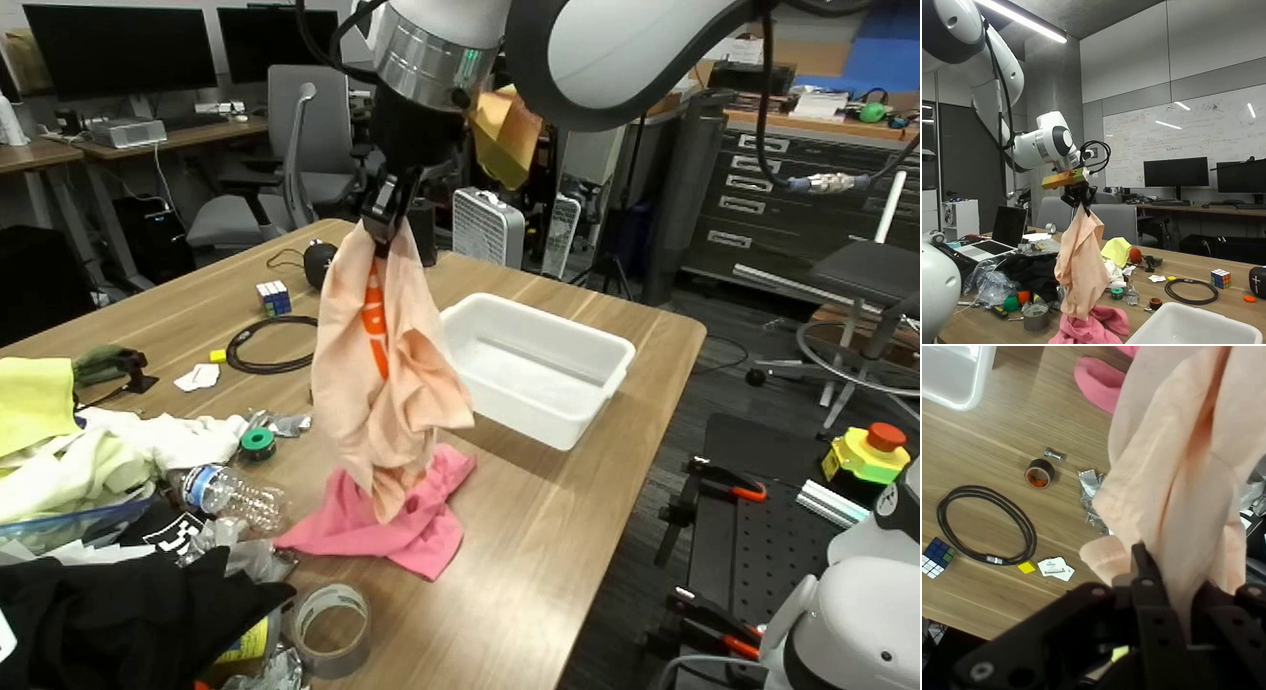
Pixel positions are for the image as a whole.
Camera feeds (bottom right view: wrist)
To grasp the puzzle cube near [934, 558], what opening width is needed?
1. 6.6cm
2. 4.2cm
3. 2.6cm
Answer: 1.
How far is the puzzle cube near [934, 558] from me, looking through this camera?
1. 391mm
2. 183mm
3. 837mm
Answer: 3.
